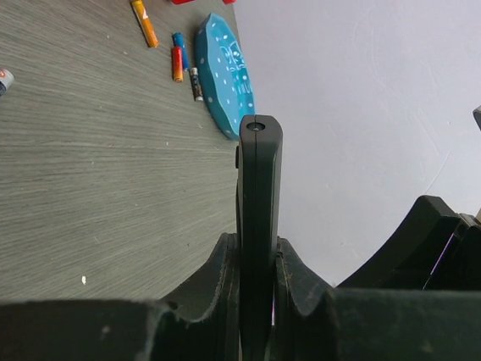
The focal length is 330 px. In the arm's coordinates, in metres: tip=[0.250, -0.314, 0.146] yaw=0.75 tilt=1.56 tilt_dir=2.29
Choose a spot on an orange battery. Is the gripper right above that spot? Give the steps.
Orange battery: pixel (176, 51)
Going straight down, the gripper lands at: (31, 285)
Gap right in the image ≈ 0.031 m
Gap up in the image ≈ 0.300 m
Image right, in the arm's axes = (cos(yaw), sin(yaw)) = (cos(0.75), sin(0.75)) = (0.732, 0.682)
Image up, in the arm's axes = (-sin(yaw), cos(yaw)) = (-0.682, 0.732)
Move = gap right * image right + gap up * image up = 0.031 * (0.732, 0.682) + 0.300 * (-0.682, 0.732) = (-0.182, 0.241) m
Target = tip + move = (0.250, -0.314) + (-0.182, 0.241) = (0.068, -0.073) m
Distance to move = sqrt((-0.182)^2 + 0.241^2) = 0.302 m
Lined up (within 0.02 m)? 0.302 >= 0.02, so no
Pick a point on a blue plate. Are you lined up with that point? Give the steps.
Blue plate: pixel (227, 89)
Going straight down, the gripper lands at: (31, 285)
Gap right in the image ≈ 0.154 m
Gap up in the image ≈ 0.400 m
Image right, in the arm's axes = (cos(yaw), sin(yaw)) = (cos(0.75), sin(0.75)) = (0.732, 0.682)
Image up, in the arm's axes = (-sin(yaw), cos(yaw)) = (-0.682, 0.732)
Move = gap right * image right + gap up * image up = 0.154 * (0.732, 0.682) + 0.400 * (-0.682, 0.732) = (-0.160, 0.398) m
Target = tip + move = (0.250, -0.314) + (-0.160, 0.398) = (0.090, 0.084) m
Distance to move = sqrt((-0.160)^2 + 0.398^2) = 0.429 m
Lined up (within 0.02 m)? 0.429 >= 0.02, so no
